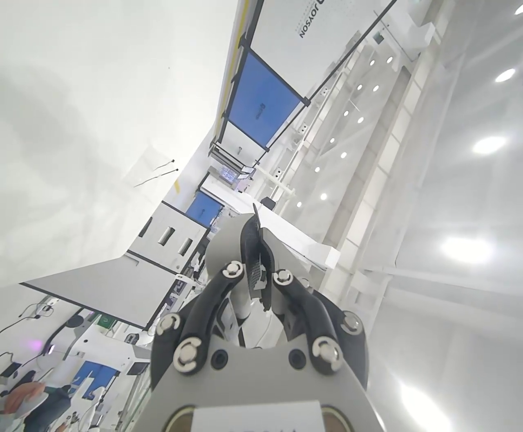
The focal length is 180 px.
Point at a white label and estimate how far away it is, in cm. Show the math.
Location: (296, 416)
Edges: (193, 416), (321, 416)
Apparent size = 321 - 193 = 128 px
Actual size: about 3.3 cm
Distance from the camera = focal length * actual size / apparent size = 180 * 3.3 / 128 = 4.6 cm
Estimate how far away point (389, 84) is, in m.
4.298
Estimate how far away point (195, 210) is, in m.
4.456
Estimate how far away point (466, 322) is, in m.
2.056
